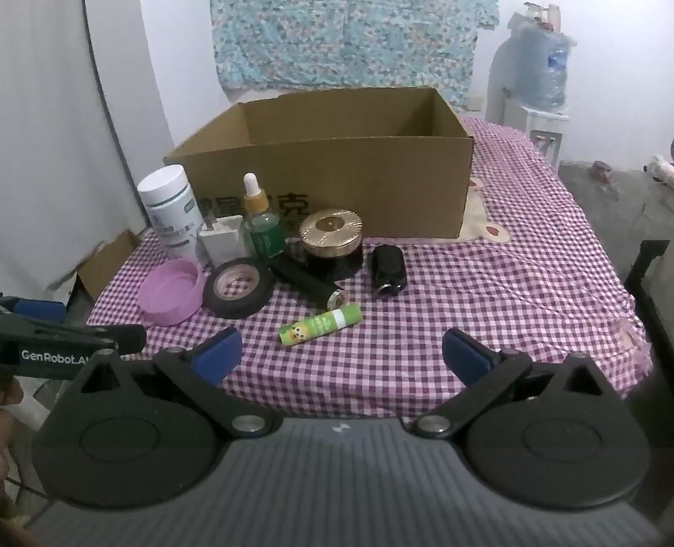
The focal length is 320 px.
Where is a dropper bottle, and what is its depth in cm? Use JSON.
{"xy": [263, 223], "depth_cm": 29.6}
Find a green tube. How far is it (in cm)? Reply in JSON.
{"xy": [312, 327], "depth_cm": 25.9}
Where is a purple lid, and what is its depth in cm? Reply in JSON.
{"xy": [172, 291], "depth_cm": 31.6}
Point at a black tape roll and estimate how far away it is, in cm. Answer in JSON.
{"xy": [228, 304], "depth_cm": 28.8}
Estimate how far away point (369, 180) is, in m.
0.300
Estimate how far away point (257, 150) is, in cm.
29.1
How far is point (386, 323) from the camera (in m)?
0.276
